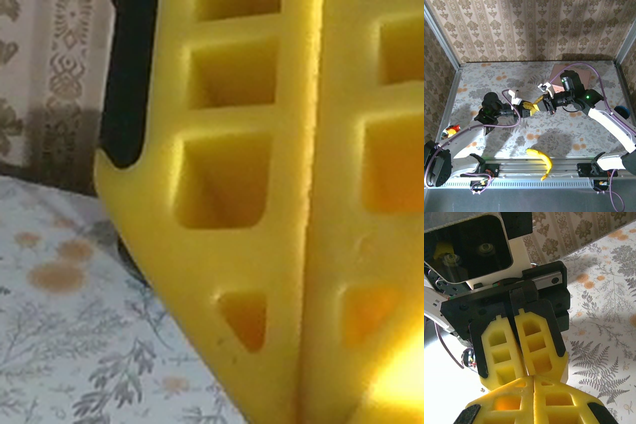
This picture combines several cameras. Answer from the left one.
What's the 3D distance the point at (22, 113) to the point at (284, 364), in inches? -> About 29.1in.
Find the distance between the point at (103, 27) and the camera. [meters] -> Close to 0.723m.
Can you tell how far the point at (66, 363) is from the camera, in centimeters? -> I'd estimate 53.1cm.
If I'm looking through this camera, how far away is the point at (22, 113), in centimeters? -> 77.8cm.
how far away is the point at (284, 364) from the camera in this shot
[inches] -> 2.8in from the camera.
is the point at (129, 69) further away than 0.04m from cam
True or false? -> true
